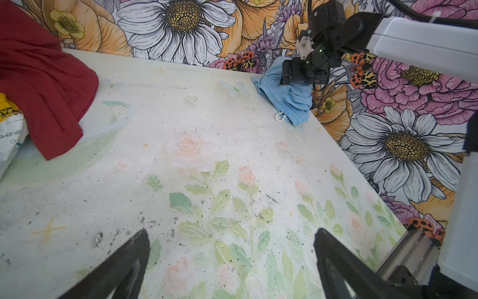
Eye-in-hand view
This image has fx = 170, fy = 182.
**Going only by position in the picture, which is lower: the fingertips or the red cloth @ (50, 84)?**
The fingertips

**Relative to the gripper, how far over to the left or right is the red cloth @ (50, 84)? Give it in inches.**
Left by 12.6 in

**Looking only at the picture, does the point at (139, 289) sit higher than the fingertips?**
No

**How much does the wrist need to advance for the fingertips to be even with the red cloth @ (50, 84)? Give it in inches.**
9.8 in

